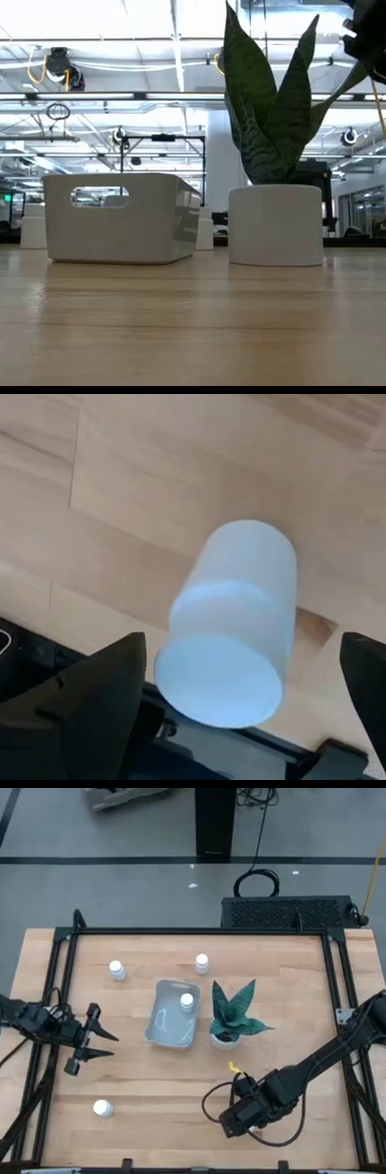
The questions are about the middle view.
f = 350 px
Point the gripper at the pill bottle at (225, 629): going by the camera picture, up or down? Up.
